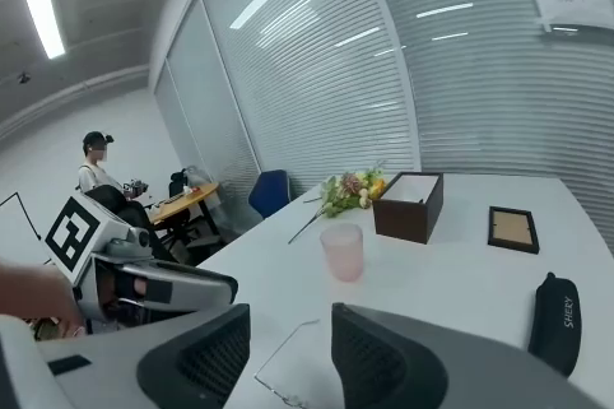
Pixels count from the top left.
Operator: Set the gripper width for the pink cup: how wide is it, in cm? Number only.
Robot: 6.5
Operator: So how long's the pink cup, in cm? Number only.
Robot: 10.8
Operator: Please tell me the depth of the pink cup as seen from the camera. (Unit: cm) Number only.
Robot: 33.1
